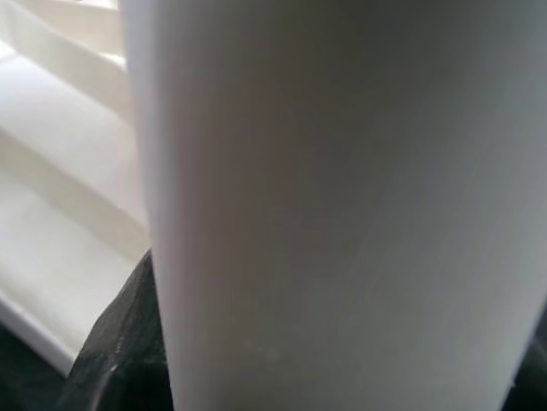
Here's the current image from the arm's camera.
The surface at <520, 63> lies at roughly 4 cm from the camera.
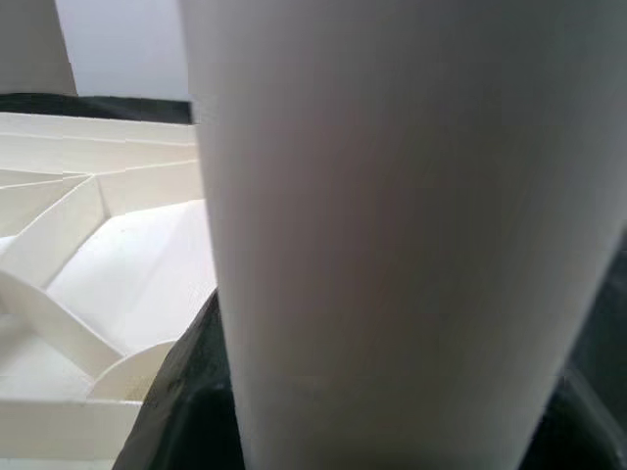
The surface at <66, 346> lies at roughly 16 cm from the camera.
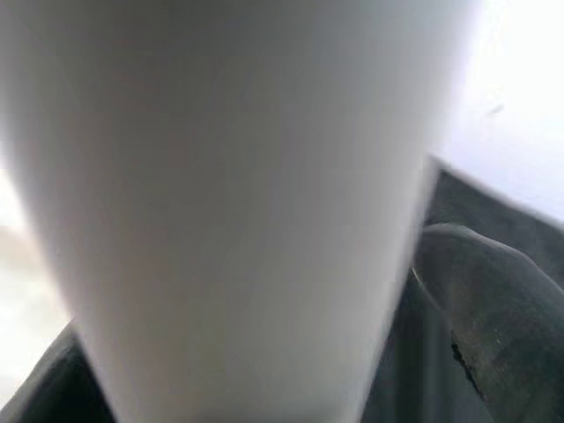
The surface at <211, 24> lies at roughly 7 cm from the camera.
